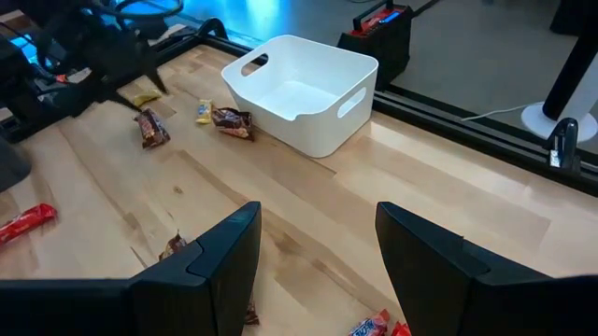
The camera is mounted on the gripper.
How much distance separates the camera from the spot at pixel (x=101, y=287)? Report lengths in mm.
The depth is 34 millimeters.

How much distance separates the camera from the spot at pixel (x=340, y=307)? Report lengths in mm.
The depth is 270 millimeters.

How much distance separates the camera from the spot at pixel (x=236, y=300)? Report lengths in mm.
The depth is 74 millimeters.

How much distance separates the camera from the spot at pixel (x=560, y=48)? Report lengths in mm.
The depth is 1910 millimeters.

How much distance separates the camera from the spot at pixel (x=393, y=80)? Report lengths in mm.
The depth is 1933 millimeters.

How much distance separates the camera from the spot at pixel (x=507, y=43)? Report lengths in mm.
The depth is 2026 millimeters.

